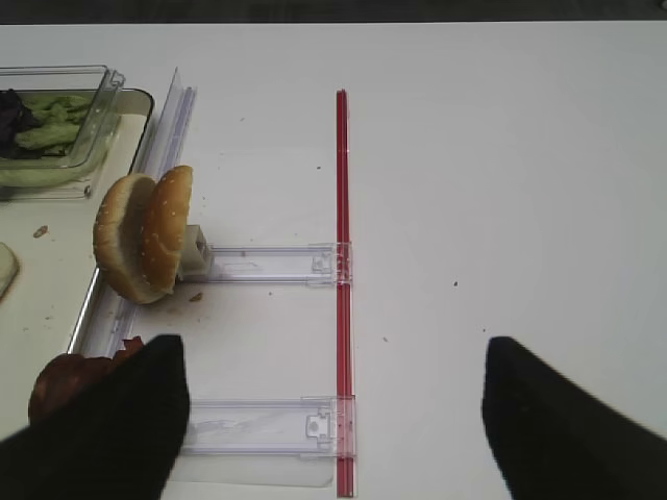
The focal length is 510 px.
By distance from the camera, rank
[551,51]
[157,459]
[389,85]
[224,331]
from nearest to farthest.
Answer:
[157,459], [224,331], [389,85], [551,51]

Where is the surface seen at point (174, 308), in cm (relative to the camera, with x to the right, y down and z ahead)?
(-12.3, 5.6, 38.6)

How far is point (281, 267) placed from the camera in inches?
16.12

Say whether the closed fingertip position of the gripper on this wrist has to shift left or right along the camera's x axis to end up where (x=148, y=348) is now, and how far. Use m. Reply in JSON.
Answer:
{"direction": "left", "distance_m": 0.039}

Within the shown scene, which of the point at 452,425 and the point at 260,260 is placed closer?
the point at 452,425

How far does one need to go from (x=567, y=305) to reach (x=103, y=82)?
459mm

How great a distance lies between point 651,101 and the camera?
1.761ft

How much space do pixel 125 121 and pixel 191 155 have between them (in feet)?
0.289

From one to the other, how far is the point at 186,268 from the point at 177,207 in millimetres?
79

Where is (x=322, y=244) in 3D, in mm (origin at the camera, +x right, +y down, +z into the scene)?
(-12, 8, 423)

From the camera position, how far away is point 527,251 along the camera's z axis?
419 mm

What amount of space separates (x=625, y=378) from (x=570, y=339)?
42 mm

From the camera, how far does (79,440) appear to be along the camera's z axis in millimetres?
75

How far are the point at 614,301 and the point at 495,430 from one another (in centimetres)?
33.0

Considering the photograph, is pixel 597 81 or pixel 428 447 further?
pixel 597 81

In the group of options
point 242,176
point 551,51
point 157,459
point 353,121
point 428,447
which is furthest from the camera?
point 551,51

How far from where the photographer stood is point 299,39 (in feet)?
2.009

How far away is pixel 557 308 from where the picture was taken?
38.6 cm

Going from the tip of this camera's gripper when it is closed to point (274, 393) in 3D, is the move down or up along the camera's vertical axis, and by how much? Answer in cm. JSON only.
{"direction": "down", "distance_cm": 7.5}

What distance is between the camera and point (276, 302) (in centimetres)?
38.9

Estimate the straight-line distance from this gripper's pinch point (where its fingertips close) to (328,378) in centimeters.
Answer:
24.2

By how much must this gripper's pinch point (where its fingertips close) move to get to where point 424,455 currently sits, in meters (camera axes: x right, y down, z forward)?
(0.056, 0.106, 0.202)

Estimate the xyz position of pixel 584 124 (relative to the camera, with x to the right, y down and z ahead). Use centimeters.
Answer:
(24.8, -11.0, 51.4)

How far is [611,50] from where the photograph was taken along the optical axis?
1.953 feet

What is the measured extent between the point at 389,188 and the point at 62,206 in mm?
289

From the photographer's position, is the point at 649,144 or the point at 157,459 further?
the point at 649,144

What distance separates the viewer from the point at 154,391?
0.328 feet
